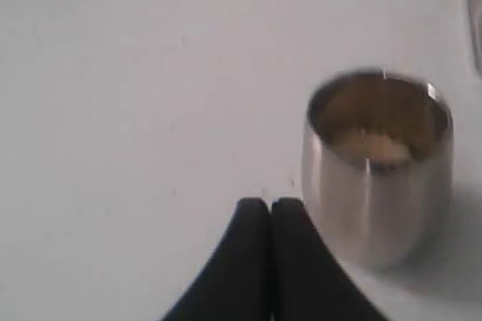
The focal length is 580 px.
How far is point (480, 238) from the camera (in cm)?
30.0
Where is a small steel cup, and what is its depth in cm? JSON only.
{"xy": [373, 211], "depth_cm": 25.5}
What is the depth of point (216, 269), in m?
0.088
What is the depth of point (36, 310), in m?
0.282
